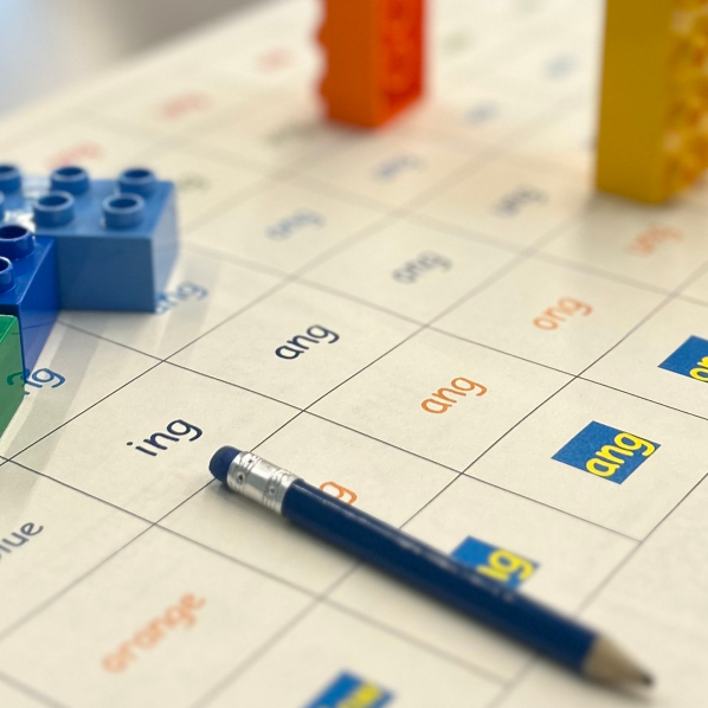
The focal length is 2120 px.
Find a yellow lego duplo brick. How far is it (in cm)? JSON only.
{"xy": [663, 64], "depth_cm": 46.3}
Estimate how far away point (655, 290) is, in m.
0.437
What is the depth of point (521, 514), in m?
0.366
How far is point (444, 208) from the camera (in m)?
0.479
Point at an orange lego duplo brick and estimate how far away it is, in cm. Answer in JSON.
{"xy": [372, 1], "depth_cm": 50.5}
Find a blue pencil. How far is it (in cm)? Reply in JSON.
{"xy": [427, 571], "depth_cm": 34.7}
